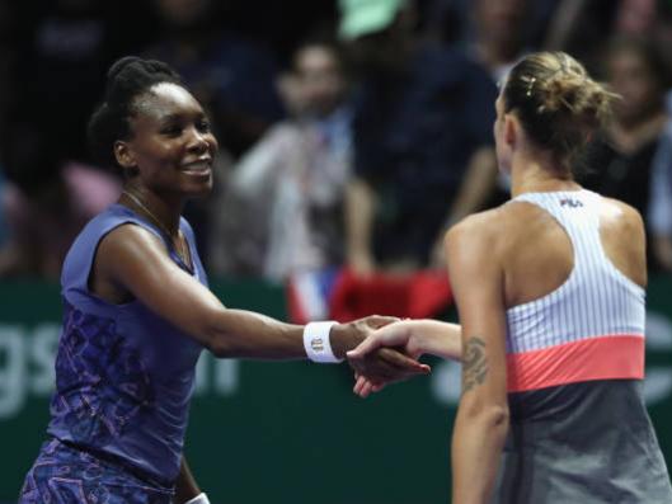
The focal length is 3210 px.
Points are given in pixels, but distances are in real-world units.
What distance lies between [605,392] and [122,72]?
65.8 inches

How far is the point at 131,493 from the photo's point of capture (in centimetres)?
835

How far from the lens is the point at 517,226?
7999 millimetres

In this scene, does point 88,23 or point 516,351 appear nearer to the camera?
point 516,351

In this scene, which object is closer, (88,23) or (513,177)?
(513,177)

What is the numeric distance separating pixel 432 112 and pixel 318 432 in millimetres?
1824

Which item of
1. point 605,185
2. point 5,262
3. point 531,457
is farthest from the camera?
point 5,262

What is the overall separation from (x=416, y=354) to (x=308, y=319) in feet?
23.4

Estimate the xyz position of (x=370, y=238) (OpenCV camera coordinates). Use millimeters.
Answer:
(172, -70, 16109)

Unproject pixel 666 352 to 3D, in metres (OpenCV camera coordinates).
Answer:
(1.59, 0.48, 15.47)

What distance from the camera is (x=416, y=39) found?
693 inches

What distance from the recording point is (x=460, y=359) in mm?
8257

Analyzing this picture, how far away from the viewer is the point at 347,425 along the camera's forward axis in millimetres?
16219

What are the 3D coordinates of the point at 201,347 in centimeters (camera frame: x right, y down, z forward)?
(-36, 26, 861)

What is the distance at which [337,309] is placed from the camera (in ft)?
51.6

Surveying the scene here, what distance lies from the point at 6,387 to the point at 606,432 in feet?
30.3

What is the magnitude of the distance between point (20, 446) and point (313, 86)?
96.1 inches

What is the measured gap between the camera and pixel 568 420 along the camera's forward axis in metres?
7.94

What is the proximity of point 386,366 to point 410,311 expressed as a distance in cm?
682

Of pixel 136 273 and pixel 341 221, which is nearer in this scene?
pixel 136 273

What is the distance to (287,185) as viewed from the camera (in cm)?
1699

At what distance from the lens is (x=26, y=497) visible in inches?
331

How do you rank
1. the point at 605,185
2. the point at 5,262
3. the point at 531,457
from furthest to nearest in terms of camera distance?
the point at 5,262 > the point at 605,185 > the point at 531,457
